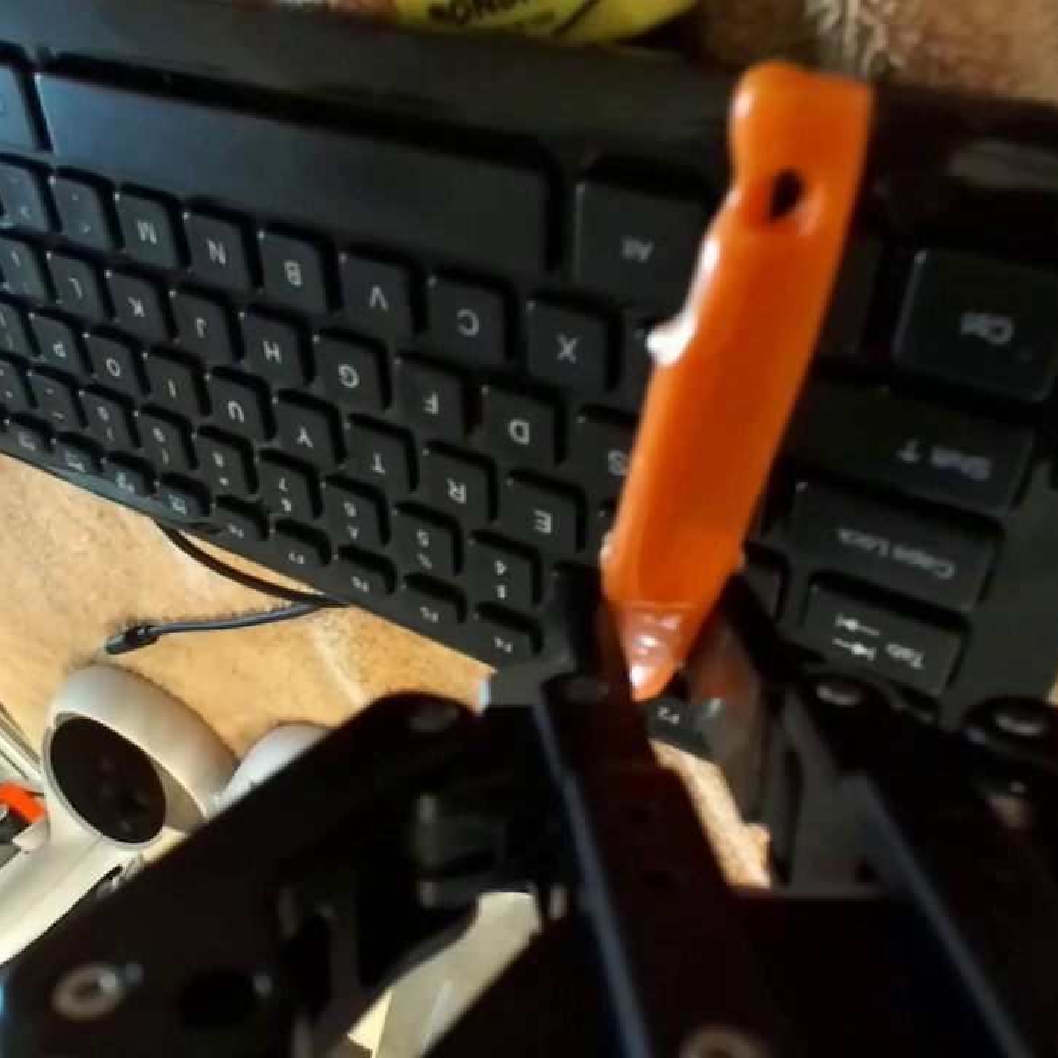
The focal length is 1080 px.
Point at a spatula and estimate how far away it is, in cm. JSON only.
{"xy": [732, 368], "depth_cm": 12.5}
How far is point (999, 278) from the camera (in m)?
0.129
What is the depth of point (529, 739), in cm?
12.4
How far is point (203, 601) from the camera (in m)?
0.382
